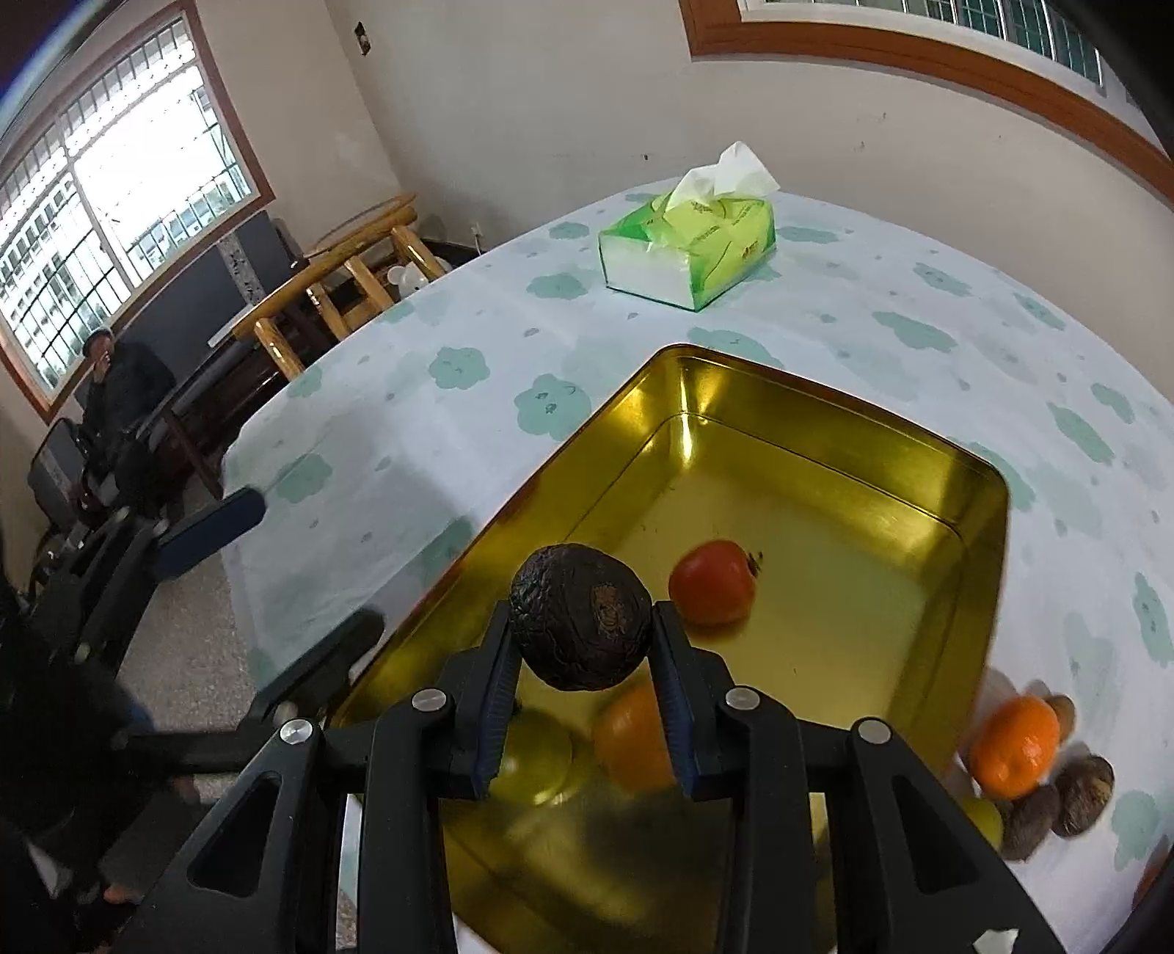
1. Would making a life-size cutout of the green tissue pack as large as the dark wrinkled fruit at column 580, row 610 really is require scaling it down?
1: no 2: yes
2: yes
2. Would the gripper need to open less wide for the green tissue pack than for the dark wrinkled fruit at column 580, row 610?
1: no 2: yes
1: no
3. Suppose the image is rotated 180 degrees. Which of the orange at column 625, row 733 or the green tissue pack would end up nearer the top edge?
1: the green tissue pack 2: the orange
2: the orange
4. Once the picture is rotated 180 degrees, which would have the smaller top-origin y pixel value, the green tissue pack or the orange at column 625, row 733?
1: the orange 2: the green tissue pack
1: the orange
5. Would it be a mistake to say the dark wrinkled fruit at column 580, row 610 is farther from the camera than the green tissue pack?
1: yes 2: no
1: yes
